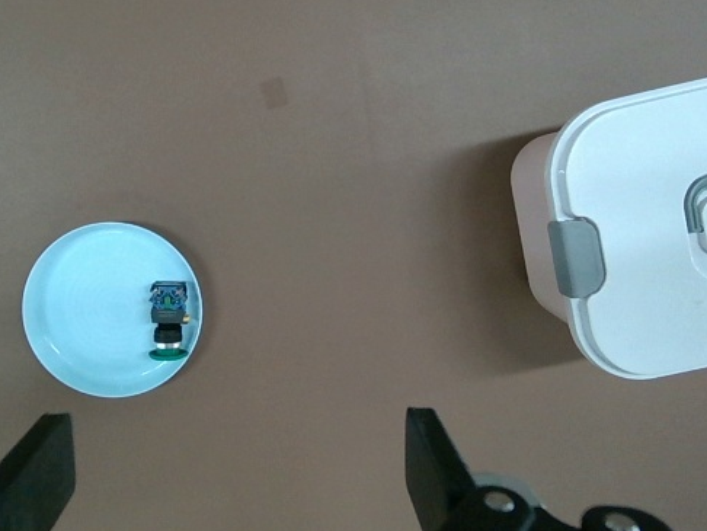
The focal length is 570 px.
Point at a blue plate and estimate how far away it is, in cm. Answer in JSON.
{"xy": [83, 317], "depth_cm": 59.8}
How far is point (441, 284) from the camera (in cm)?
61.1
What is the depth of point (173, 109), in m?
0.59
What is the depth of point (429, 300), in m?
0.61
